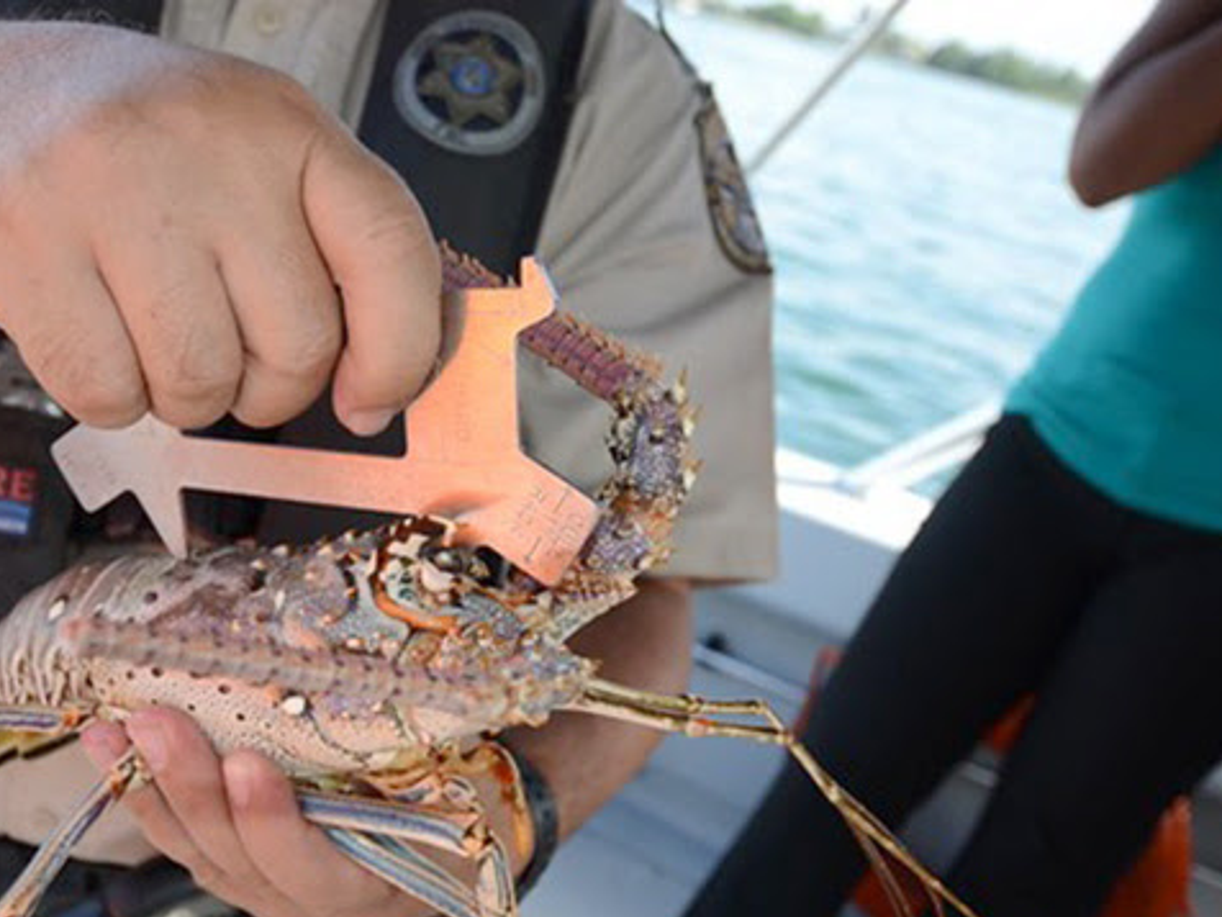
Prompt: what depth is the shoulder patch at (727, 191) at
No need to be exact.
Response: 61 cm

